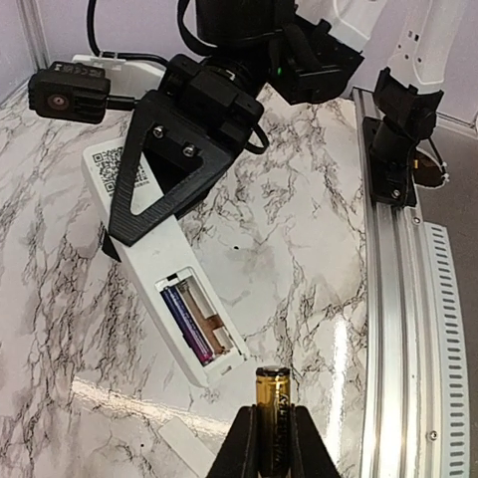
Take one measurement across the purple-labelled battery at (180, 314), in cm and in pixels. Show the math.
Physical size ≈ 4.5 cm
Edge pixels: (165, 287), (208, 362)
Size in the image = sqrt((208 - 165)^2 + (362 - 287)^2) = 86 px
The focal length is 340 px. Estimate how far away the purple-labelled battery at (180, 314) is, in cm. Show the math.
Depth = focal length * physical size / size in the image = 340 * 4.5 / 86 = 17.8 cm
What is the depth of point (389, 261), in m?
0.390
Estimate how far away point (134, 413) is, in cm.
26.2
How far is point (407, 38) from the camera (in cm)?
31.9
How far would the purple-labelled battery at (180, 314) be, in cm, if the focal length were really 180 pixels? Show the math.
Depth = focal length * physical size / size in the image = 180 * 4.5 / 86 = 9.4 cm
